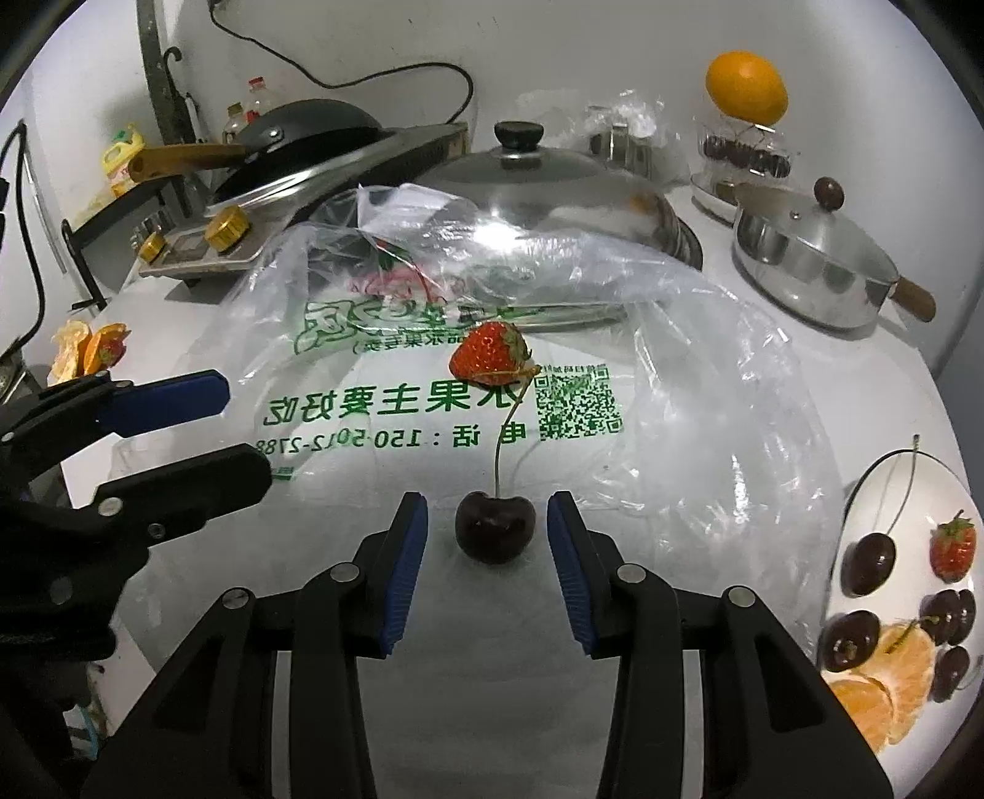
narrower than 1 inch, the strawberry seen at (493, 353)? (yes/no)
No.
